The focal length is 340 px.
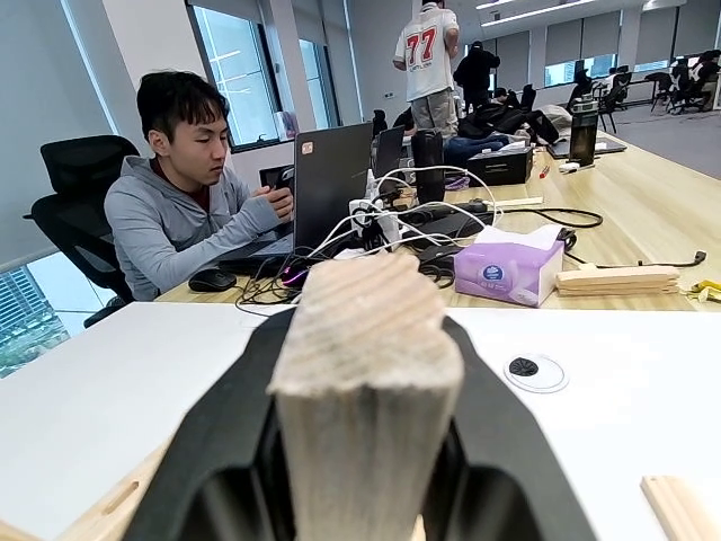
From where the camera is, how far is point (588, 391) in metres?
0.28

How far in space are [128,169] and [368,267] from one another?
1003mm

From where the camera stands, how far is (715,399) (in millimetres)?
251

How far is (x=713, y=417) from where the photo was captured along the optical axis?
24.0 centimetres

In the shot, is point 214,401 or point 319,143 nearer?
point 214,401

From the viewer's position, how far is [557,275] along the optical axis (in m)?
0.43

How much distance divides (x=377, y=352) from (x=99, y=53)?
1941 mm

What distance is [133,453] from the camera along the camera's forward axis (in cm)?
30.4

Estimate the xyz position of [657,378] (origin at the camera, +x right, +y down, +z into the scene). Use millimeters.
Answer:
(242, 72, 278)

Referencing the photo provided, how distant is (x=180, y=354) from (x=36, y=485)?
0.17 m

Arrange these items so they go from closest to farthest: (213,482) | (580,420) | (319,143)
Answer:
1. (213,482)
2. (580,420)
3. (319,143)

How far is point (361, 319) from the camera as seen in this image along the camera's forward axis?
0.07m

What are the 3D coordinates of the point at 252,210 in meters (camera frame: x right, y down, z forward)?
(-0.243, -0.180, 0.772)

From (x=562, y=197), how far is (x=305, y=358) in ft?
2.64

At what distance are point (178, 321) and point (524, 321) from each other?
18.33 inches

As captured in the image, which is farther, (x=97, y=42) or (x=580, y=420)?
(x=97, y=42)

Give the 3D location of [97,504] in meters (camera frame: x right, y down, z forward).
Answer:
(-0.205, 0.167, 0.263)

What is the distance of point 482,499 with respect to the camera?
0.187ft

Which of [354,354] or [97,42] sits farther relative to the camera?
[97,42]

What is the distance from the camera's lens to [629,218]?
1.851 ft

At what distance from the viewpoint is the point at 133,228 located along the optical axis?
80.1 cm

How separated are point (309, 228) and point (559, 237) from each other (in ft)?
1.41

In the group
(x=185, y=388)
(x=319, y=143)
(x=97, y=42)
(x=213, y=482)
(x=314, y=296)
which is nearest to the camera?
(x=213, y=482)
